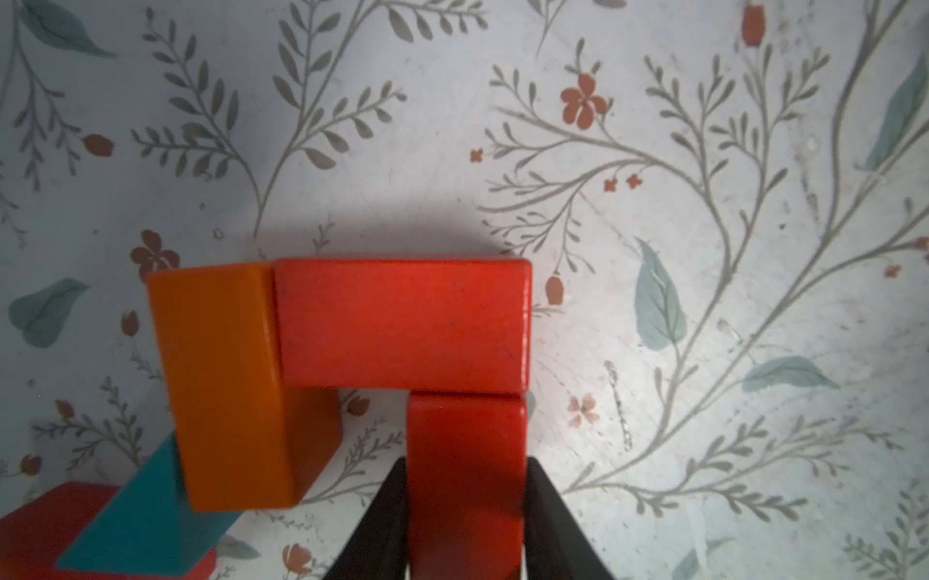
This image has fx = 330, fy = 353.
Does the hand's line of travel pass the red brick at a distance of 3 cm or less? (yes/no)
No
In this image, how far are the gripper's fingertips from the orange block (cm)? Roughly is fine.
Roughly 7 cm
